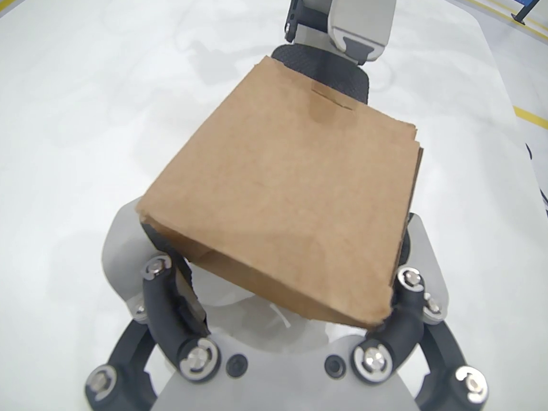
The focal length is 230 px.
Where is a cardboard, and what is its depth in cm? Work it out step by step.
Position in the image: (288, 195)
Opposite edges: (188, 141), (400, 241)
Size in the image = √((400 − 188)² + (241 − 141)²) = 234 px
Physical size ≈ 8.6 cm
Distance = focal length × physical size / size in the image = 230 × 8.6 / 234 = 8.5 cm
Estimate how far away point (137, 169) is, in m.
0.15
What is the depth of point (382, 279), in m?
0.08
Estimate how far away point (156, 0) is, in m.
0.23
